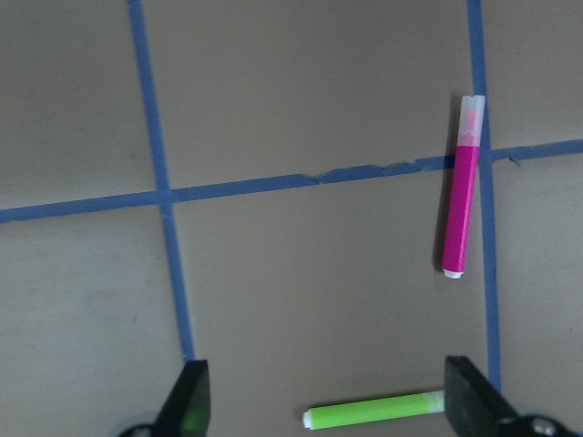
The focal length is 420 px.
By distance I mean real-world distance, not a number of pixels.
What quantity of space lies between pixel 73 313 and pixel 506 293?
0.339m

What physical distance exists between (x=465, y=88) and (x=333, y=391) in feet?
0.834

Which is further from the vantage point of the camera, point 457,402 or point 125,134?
point 125,134

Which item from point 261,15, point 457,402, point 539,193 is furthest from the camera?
point 539,193

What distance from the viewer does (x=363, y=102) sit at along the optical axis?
0.309 meters

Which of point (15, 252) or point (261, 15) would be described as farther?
point (15, 252)

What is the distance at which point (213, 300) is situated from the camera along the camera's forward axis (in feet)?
1.081

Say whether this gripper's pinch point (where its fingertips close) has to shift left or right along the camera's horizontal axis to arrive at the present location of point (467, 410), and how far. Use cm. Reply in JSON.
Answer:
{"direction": "right", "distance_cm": 4.0}

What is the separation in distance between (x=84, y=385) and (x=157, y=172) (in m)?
0.183

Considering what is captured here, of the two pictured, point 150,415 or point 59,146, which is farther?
point 150,415

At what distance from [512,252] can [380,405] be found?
0.519 feet

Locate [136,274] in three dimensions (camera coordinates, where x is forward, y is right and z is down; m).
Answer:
(0.326, -0.121, 0.043)

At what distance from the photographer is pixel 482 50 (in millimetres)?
304

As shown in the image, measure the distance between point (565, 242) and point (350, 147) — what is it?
7.19 inches

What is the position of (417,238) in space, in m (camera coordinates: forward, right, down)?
(0.324, 0.095, 0.016)

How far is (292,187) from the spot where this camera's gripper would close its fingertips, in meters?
0.177

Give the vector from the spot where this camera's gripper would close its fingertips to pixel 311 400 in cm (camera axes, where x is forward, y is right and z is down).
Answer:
(18.2, 0.3, 8.9)

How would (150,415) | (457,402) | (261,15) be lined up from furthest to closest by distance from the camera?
(150,415) > (261,15) > (457,402)

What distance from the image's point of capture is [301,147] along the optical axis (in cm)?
31.3

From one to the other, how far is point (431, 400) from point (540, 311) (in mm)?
111

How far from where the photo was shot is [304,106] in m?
0.308

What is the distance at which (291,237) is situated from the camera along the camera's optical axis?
32.3 centimetres

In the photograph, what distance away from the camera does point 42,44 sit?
30.1 centimetres

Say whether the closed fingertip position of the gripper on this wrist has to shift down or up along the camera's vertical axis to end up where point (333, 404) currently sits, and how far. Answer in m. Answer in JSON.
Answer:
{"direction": "down", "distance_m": 0.093}

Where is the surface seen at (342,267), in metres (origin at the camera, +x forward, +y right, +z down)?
(0.327, 0.038, 0.038)

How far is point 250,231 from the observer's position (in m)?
0.322

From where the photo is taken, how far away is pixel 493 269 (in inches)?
12.92
